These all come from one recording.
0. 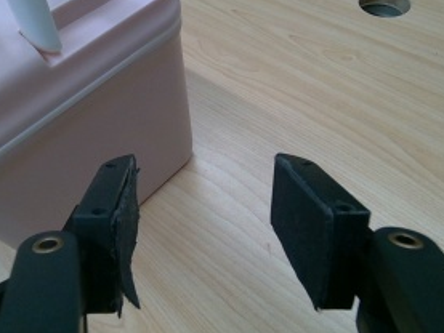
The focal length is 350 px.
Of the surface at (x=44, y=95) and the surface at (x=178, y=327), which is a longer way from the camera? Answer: The surface at (x=178, y=327).
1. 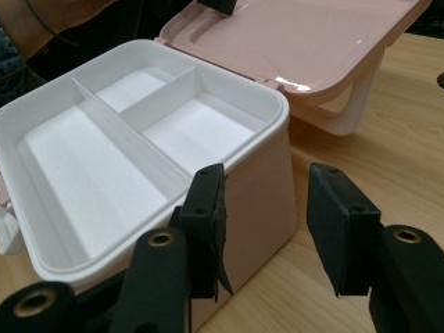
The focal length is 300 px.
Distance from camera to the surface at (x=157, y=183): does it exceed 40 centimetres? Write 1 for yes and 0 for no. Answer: 0
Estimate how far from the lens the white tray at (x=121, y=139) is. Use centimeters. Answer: 23.4 centimetres.
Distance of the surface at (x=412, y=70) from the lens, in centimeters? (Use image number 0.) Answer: 32.8 centimetres.
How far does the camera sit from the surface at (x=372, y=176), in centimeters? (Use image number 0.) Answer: 27.2 centimetres.
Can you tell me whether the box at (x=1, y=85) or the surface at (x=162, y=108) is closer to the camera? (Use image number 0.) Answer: The box at (x=1, y=85).
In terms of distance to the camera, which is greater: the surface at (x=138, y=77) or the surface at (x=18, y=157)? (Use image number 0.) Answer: The surface at (x=138, y=77).
